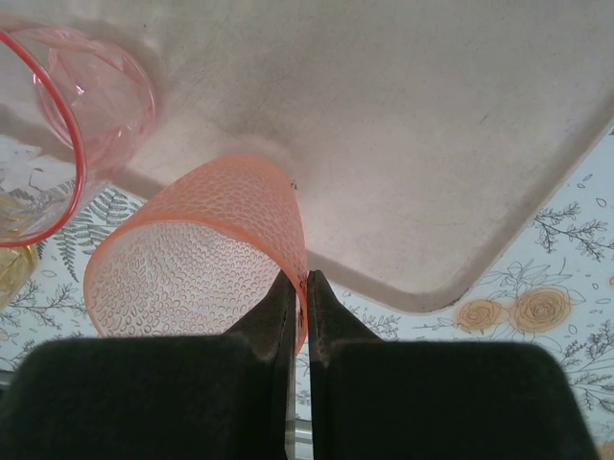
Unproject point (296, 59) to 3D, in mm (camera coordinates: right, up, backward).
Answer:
(-6, 86, -191)

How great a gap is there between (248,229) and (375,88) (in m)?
0.12

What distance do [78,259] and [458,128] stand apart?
256 mm

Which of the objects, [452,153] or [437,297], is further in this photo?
[437,297]

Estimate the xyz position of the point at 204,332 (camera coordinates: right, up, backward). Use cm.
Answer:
(-4.5, -4.4, -16.1)

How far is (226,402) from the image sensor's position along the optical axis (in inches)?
1.28

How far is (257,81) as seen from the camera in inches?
7.75

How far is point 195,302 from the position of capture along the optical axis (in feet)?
0.55

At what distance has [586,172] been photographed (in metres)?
0.21

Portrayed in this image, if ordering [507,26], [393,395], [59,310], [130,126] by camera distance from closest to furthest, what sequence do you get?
1. [393,395]
2. [507,26]
3. [130,126]
4. [59,310]

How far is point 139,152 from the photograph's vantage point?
0.22 meters

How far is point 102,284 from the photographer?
0.13 metres

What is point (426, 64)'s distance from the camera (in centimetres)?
18.9

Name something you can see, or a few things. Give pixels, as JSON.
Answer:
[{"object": "dimpled orange translucent tumbler", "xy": [221, 230]}]

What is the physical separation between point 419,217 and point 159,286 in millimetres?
150

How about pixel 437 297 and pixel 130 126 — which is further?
pixel 437 297

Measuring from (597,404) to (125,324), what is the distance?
13.73 inches

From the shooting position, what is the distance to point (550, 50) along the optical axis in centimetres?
18.4
